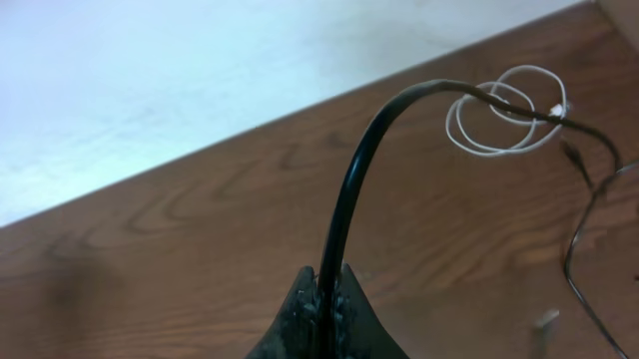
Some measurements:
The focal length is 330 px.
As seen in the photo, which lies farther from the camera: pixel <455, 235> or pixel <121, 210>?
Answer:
Comparing how far pixel <455, 235> and pixel <121, 210> are from the camera, the farther is pixel <121, 210>.
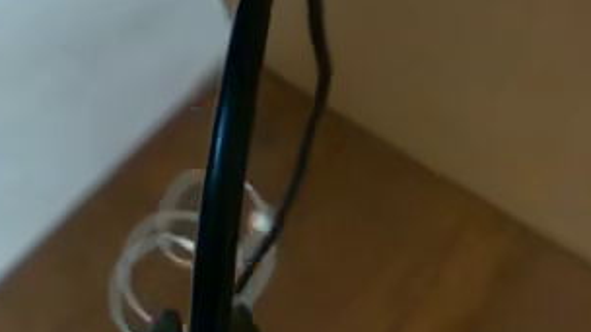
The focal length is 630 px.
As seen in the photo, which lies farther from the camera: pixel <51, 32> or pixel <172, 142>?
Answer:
Comparing how far pixel <51, 32> and pixel <172, 142> are from the camera, the farther is pixel <172, 142>.
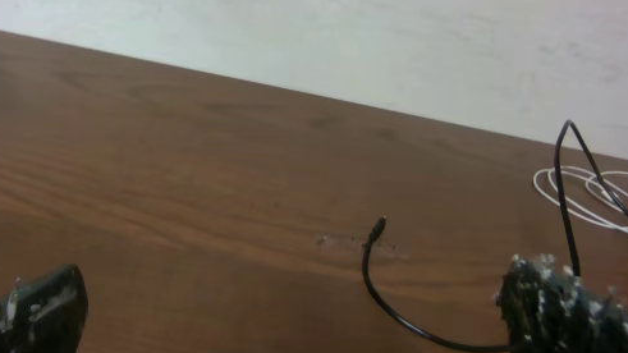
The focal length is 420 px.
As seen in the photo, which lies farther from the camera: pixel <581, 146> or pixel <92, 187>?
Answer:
Comparing how far pixel <581, 146> and pixel <92, 187> are from the camera, the farther is pixel <581, 146>.
